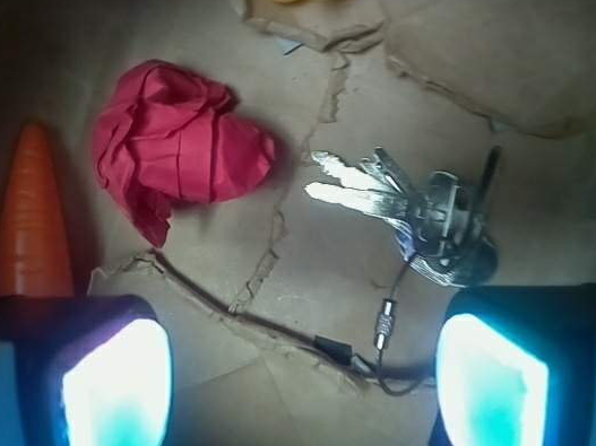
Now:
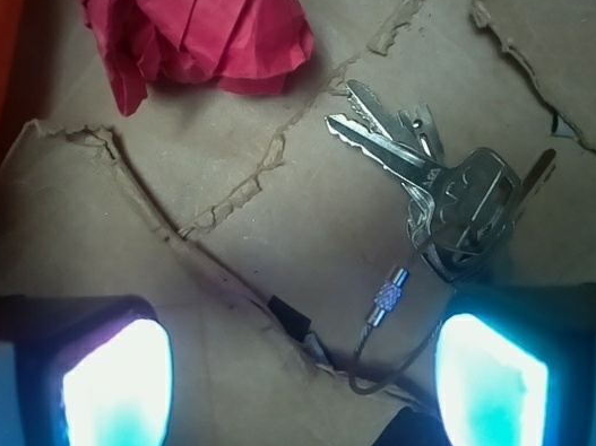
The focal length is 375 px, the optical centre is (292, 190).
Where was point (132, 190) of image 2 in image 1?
[184, 291]
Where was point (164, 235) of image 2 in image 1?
[218, 317]
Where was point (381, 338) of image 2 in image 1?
[411, 341]
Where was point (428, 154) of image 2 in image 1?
[395, 187]
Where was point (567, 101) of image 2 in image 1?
[494, 101]
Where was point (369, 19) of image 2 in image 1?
[311, 98]
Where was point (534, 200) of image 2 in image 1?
[495, 192]
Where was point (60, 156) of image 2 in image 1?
[123, 283]
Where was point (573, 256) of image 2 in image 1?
[547, 225]
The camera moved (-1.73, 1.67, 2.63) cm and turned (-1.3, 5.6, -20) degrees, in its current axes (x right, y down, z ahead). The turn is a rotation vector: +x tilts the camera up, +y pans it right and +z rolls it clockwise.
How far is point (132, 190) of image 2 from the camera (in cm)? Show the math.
In image 1: (184, 291)
Lens distortion: small
With the camera's turn undone = (184, 291) rotated by (1.3, -5.6, 20) degrees = (116, 235)
Parallax in y = 235 - 190 = 45 px
Pixels from centre = 235 - 190 = 45 px
Depth = (focal length · move down - pixels from centre · move ahead) / parallax = (375 · 1.67 - 45 · 2.63) / 45 = (626.25 - 118.35) / 45 = 507.9 / 45 = 11.3 cm
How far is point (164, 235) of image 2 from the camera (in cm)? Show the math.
In image 1: (218, 317)
Lens distortion: small
With the camera's turn undone = (218, 317) rotated by (1.3, -5.6, 20) degrees = (141, 271)
Parallax in y = 271 - 235 = 36 px
Pixels from centre = 271 - 190 = 81 px
Depth = (focal length · move down - pixels from centre · move ahead) / parallax = (375 · 1.67 - 81 · 2.63) / 36 = (626.25 - 213.03) / 36 = 413.22 / 36 = 11.5 cm
